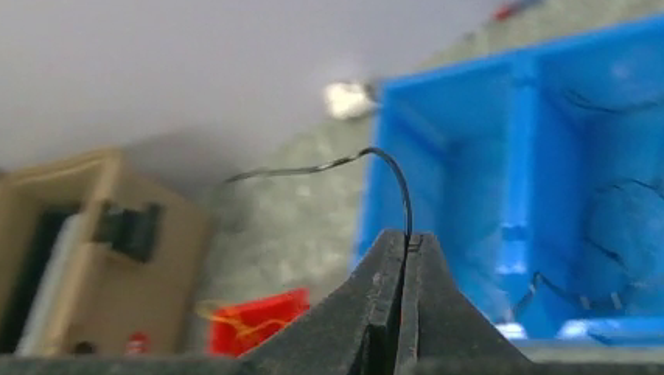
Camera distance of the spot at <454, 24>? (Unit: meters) 0.762
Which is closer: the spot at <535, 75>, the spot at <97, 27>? spot at <535, 75>
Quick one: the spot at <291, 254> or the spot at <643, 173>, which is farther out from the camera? spot at <291, 254>
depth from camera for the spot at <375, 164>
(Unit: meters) 0.619
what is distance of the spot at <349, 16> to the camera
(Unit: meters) 0.745
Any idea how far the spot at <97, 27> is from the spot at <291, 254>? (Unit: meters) 0.321
